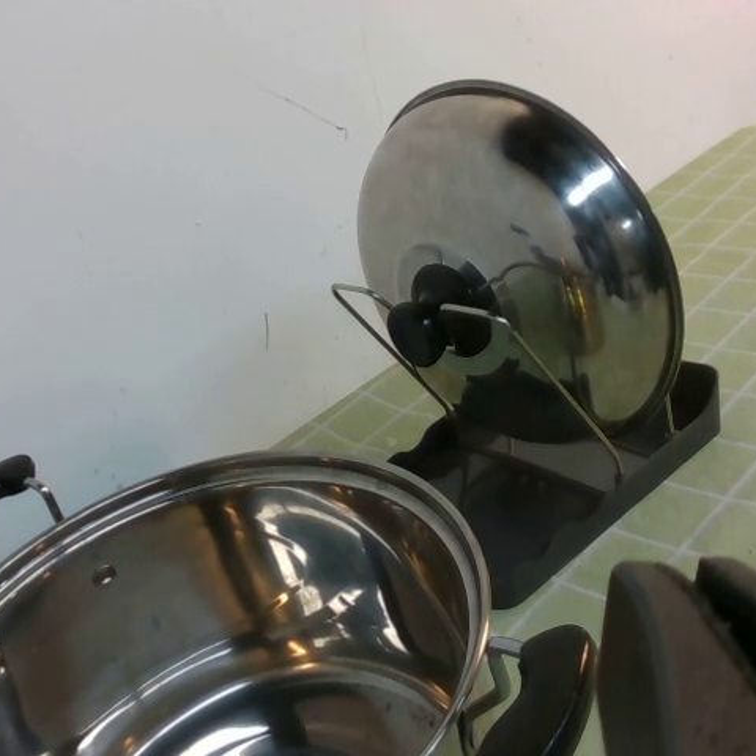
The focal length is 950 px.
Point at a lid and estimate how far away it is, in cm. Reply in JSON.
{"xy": [489, 185], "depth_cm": 46.5}
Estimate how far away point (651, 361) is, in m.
0.469
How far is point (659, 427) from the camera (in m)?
0.594
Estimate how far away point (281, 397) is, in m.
0.710
